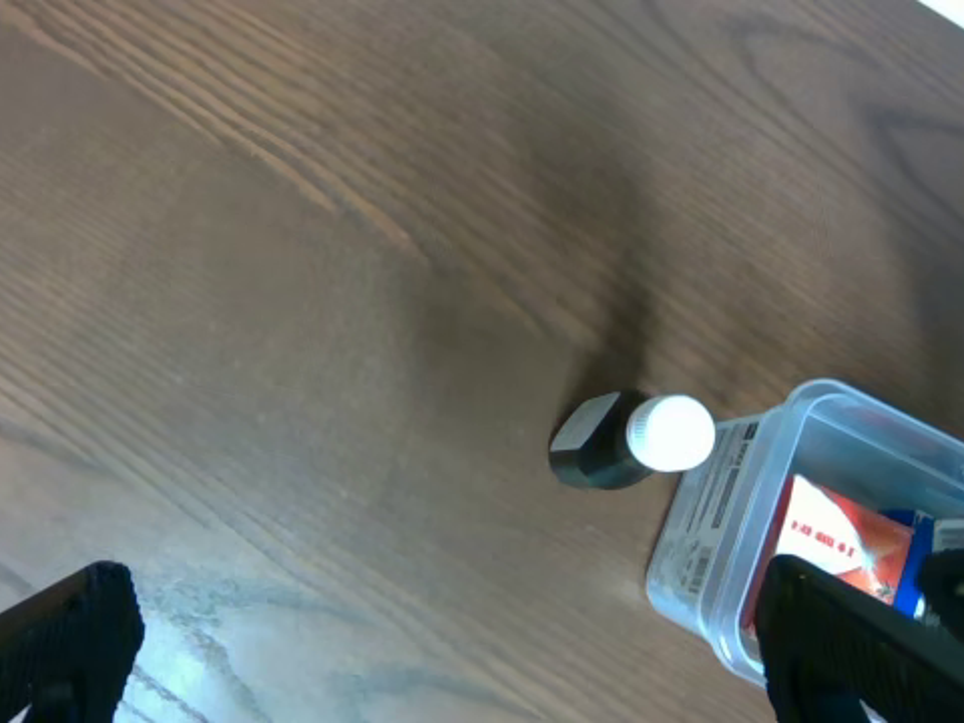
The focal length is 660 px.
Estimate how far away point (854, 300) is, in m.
0.405
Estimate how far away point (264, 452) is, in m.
0.345
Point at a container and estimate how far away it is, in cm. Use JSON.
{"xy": [836, 438], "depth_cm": 31.7}
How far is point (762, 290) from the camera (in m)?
0.398
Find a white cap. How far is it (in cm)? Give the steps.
Location: (671, 422)
Opposite edges: (627, 433), (713, 433)
Apparent span = 713 − 627 = 86 px
Real span ≈ 3.3 cm
Depth = focal length × real span / apparent span = 660 × 3.3 / 86 = 25.3 cm
